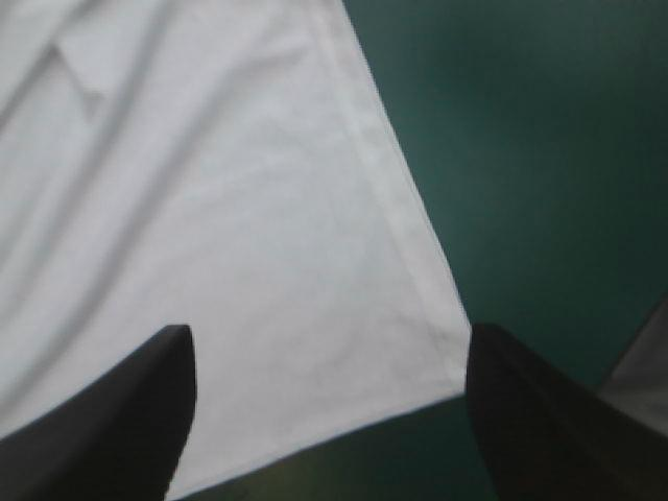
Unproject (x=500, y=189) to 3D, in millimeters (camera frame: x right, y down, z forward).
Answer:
(96, -20, 291)

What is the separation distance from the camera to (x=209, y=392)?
29.6 centimetres

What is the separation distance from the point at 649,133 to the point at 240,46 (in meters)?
0.235

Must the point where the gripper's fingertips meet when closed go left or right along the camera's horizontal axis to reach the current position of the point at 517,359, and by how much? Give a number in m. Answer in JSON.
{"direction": "right", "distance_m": 0.034}

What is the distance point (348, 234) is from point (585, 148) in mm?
140

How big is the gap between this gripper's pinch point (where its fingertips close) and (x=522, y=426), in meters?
0.043

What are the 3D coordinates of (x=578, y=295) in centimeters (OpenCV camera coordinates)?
(13.8, 3.9, 28.8)

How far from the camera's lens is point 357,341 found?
0.293 meters

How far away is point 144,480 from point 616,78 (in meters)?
0.303

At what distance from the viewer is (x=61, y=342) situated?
0.971 feet

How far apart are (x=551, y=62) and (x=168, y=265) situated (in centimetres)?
24.4

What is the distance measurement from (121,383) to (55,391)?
25.6 centimetres

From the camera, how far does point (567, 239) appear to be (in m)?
0.289

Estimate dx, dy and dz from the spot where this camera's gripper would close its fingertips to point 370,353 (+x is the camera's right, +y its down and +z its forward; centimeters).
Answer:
(2.1, 4.1, 17.3)

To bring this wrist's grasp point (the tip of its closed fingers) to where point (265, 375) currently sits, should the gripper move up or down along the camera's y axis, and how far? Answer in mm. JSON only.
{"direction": "down", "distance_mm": 54}

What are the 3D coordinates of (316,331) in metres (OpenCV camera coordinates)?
(-0.007, 0.061, 0.294)

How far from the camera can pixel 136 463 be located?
8.9 cm

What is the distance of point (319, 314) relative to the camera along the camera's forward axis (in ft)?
0.966

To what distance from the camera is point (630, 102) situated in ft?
0.947

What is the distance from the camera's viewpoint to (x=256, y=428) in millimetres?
296

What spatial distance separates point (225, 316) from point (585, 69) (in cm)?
24.5

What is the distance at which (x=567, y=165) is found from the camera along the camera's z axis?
290mm
